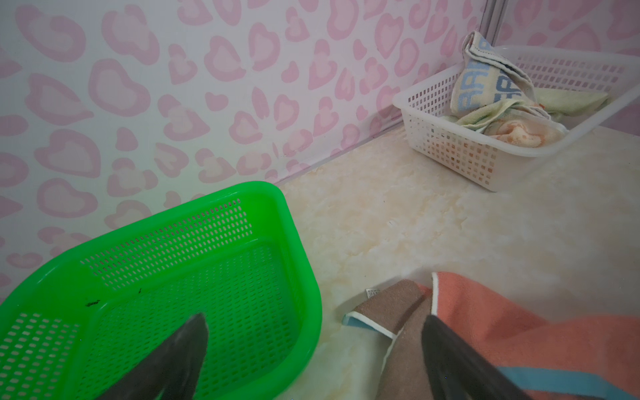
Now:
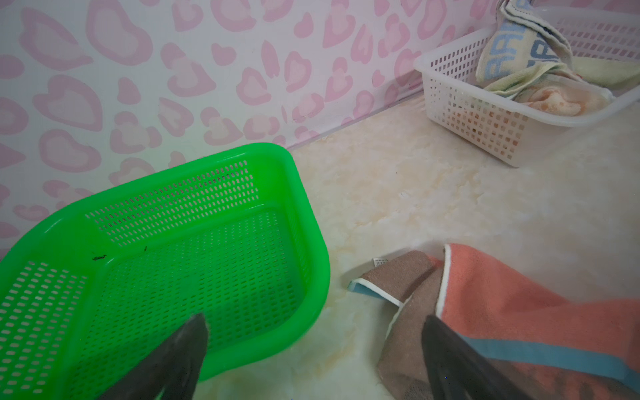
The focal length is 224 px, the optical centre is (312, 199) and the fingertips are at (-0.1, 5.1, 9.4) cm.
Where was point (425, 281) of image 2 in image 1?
[416, 311]
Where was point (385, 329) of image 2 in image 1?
[380, 363]
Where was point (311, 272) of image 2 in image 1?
[304, 308]
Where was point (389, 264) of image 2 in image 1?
[380, 295]
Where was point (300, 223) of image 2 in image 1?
[292, 260]
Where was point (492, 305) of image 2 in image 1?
[477, 332]
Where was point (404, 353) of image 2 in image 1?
[400, 388]
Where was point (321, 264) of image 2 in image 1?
[313, 300]
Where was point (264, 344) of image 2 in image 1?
[260, 389]
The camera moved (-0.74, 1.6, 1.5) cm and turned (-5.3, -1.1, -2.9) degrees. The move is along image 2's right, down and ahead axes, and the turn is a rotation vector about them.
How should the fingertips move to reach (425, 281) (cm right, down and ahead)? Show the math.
Match in image 1: (416, 311)
Lens distortion: small
Corrected for the turn = (416, 311) rotated by (5.3, 1.1, 2.9) degrees = (412, 292)
Shift in x = 412 - 425 = -13 px
Pixels from centre = 412 - 312 = 100 px
Depth = (focal length · move right - pixels from centre · move ahead) / shift = (224 · (-0.74) - 100 · 1.5) / (-13) = (-165.76 - 150) / (-13) = -315.76 / (-13) = 24.3 cm
Right of the camera ≈ 12.3 cm
Down from the camera ≈ 8.3 cm
From the fingertips = (right, down, depth) - fingertips = (12.3, 8.3, 24.3) - (-0.1, 5.1, 9.4) = (12.4, 3.2, 14.9) cm
Between the fingers? no
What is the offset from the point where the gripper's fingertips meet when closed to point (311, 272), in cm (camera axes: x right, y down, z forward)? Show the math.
Match in image 1: (304, 308)
Lens distortion: small, but non-square pixels can throw off triangulation
Depth ≈ 21.0 cm
Right of the camera ≈ -0.1 cm
Down from the camera ≈ 6.4 cm
From the fingertips = (right, down, depth) - fingertips = (-0.1, 6.4, 21.0) - (-0.1, 5.1, 9.4) = (0.0, 1.3, 11.6) cm
Between the fingers? no
